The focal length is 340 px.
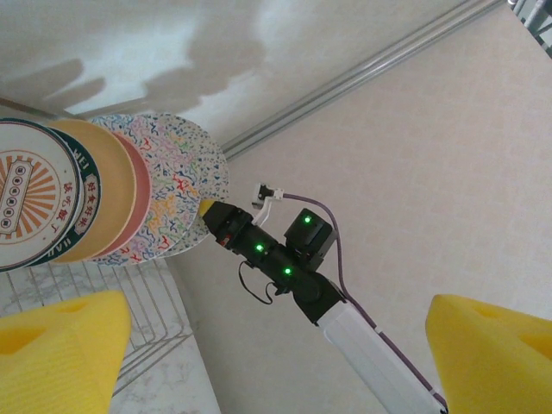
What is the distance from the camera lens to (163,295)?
72.5 centimetres

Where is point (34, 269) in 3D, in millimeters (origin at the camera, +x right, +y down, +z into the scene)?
(-349, 93, 486)

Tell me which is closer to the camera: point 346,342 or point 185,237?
point 346,342

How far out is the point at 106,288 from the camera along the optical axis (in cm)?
59.1

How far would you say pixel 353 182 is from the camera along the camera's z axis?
0.763 meters

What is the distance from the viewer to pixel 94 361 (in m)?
0.079

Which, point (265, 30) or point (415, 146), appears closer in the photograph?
point (265, 30)

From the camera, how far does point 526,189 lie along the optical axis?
0.659 metres

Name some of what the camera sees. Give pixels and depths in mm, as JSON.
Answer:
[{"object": "plain yellow plate", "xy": [103, 186], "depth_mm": 443}, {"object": "white plate", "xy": [27, 194], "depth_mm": 393}]

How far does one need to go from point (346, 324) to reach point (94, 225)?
359 millimetres

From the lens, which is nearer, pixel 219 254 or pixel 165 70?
pixel 165 70

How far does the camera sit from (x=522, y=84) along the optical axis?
0.689m

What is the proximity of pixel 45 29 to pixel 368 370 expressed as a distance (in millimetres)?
586

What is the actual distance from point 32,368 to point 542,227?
80.5 cm

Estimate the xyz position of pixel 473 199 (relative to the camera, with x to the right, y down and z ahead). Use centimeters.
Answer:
(40.5, -1.2, 68.5)

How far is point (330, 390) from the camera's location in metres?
0.709

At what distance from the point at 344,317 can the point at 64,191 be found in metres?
0.389

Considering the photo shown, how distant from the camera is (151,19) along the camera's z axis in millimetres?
451
